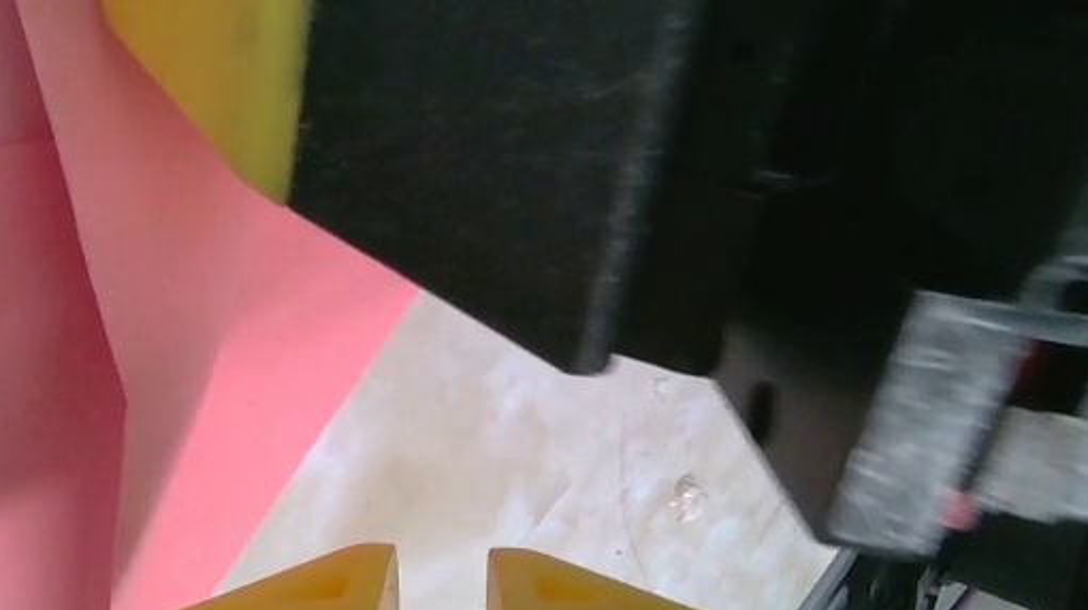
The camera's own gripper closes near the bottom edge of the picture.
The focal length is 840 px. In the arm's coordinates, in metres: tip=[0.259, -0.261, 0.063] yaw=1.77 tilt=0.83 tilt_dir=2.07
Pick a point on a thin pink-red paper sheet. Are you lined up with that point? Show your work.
Thin pink-red paper sheet: at (242, 320)
Where the gripper would land if lowered straight down: (214, 455)
Gap right in the image ≈ 0.006 m
Gap up in the image ≈ 0.020 m
Image right, in the arm's axes = (cos(yaw), sin(yaw)) = (cos(1.77), sin(1.77)) = (-0.198, 0.980)
Image up, in the arm's axes = (-sin(yaw), cos(yaw)) = (-0.980, -0.198)
Move = gap right * image right + gap up * image up = 0.006 * (-0.198, 0.980) + 0.020 * (-0.980, -0.198) = (-0.021, 0.002) m
New position = tip + move = (0.259, -0.261) + (-0.021, 0.002) = (0.238, -0.259) m
Distance to move = sqrt((-0.021)^2 + 0.002^2) = 0.021 m
Lined up (within 0.02 m)? 0.021 >= 0.02, so no
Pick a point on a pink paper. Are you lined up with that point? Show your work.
Pink paper: at (37, 406)
Where the gripper would land if lowered straight down: (214, 455)
Gap right in the image ≈ -0.024 m
Gap up in the image ≈ 0.015 m
Image right, in the arm's axes = (cos(yaw), sin(yaw)) = (cos(1.77), sin(1.77)) = (-0.198, 0.980)
Image up, in the arm's axes = (-sin(yaw), cos(yaw)) = (-0.980, -0.198)
Move = gap right * image right + gap up * image up = -0.024 * (-0.198, 0.980) + 0.015 * (-0.980, -0.198) = (-0.010, -0.026) m
New position = tip + move = (0.259, -0.261) + (-0.010, -0.026) = (0.249, -0.287) m
Distance to move = sqrt((-0.010)^2 + (-0.026)^2) = 0.028 m
Lined up (within 0.02 m)? 0.028 >= 0.02, so no
